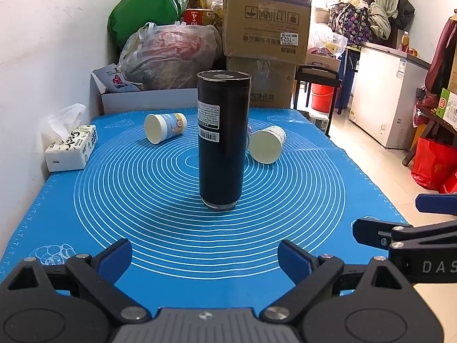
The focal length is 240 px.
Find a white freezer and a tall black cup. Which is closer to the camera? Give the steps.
White freezer: at (382, 98), depth ≈ 159.0 cm
Tall black cup: at (223, 140), depth ≈ 29.8 cm
Compare the depths: 29.8 < 159.0
Closer to the camera: tall black cup
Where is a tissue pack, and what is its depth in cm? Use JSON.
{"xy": [71, 148], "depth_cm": 43.3}
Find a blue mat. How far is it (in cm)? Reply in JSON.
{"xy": [172, 232], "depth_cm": 33.1}
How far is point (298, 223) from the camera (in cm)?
34.2
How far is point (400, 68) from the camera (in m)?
1.271
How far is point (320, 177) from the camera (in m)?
0.445
